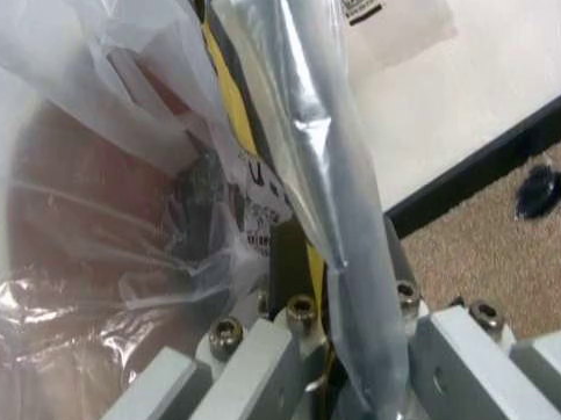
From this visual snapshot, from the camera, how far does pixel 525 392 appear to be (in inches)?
2.74

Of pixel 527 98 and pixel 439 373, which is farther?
pixel 527 98

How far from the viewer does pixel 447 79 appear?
41.7 cm

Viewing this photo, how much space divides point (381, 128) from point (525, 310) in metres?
0.220

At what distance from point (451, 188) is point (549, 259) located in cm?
12.8

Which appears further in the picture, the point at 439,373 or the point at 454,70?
the point at 454,70

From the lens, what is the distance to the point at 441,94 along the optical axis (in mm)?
428

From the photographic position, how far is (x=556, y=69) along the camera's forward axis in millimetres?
404

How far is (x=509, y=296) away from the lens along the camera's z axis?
0.429 m

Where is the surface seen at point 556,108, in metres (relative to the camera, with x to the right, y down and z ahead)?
(0.318, -0.088, 0.428)

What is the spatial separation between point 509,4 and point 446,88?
8.4cm

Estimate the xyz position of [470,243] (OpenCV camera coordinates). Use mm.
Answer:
(246, 32, 485)

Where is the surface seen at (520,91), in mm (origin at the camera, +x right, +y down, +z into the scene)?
(272, -101, 422)

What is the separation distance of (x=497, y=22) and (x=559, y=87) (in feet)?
0.354

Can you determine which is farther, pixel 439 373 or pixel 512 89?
pixel 512 89

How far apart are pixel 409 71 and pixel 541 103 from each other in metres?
0.162

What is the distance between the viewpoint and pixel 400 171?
0.496 metres

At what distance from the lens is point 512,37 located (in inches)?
15.22

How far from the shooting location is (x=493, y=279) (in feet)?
1.471

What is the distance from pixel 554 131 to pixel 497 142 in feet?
0.207

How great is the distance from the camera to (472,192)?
0.501 metres
